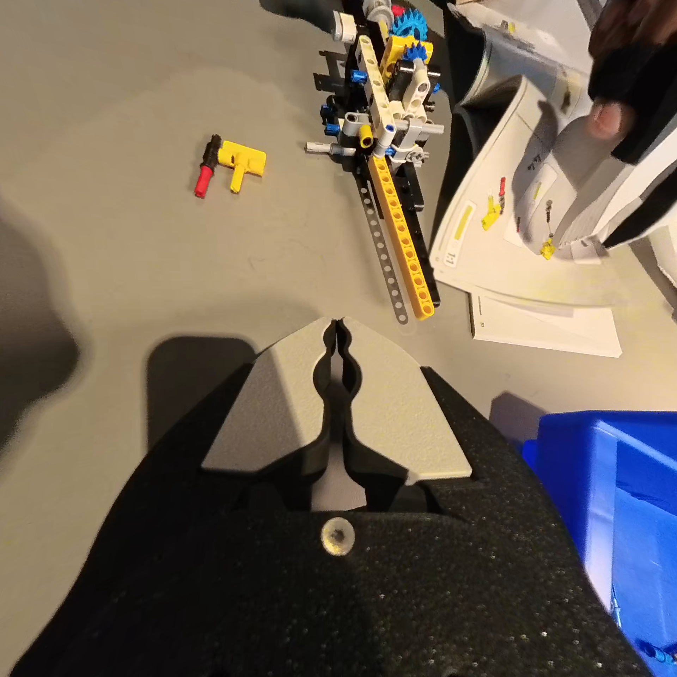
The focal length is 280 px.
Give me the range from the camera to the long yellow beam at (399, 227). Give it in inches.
6.3 inches
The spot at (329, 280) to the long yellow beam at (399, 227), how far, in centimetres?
4.9 centimetres
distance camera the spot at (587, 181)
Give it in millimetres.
162 millimetres
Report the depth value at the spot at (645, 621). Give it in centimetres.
15.6 centimetres
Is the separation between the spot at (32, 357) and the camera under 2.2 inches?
no
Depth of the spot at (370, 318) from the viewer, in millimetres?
164 millimetres
